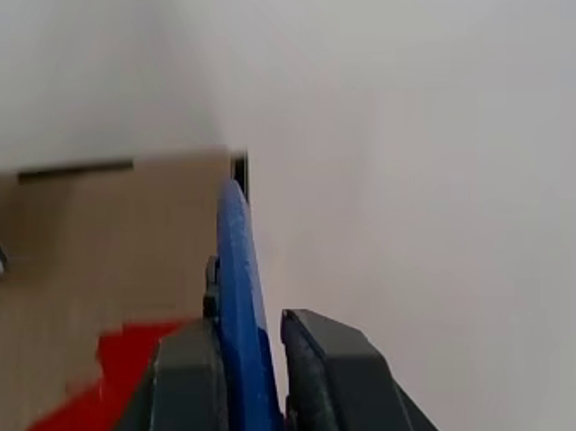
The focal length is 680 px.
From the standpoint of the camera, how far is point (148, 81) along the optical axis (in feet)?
0.89

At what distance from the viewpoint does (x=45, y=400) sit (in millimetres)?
158

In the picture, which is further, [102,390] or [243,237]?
[102,390]

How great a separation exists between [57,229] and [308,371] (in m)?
0.12

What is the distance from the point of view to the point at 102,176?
0.591 ft

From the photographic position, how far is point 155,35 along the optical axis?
28.0 cm

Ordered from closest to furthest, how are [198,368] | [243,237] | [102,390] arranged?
[198,368], [243,237], [102,390]

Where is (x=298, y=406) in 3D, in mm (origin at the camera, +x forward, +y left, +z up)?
(76, -1, -22)

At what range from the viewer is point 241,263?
0.325 feet

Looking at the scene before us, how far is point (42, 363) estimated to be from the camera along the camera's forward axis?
0.530ft

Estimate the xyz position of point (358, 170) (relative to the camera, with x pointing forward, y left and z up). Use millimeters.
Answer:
(249, -25, 16)

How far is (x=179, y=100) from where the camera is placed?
0.27 m

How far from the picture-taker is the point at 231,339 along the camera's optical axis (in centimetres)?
8.3

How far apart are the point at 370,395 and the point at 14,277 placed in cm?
12.7

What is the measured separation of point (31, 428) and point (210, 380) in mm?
106

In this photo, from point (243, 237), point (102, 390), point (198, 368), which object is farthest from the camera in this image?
point (102, 390)

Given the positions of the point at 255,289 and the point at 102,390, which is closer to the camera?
the point at 255,289

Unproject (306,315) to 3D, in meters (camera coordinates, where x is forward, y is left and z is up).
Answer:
(0.092, -0.002, -0.014)

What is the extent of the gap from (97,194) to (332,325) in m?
0.11

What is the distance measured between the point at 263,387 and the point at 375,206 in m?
0.17

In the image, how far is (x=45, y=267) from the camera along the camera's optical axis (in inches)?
6.71
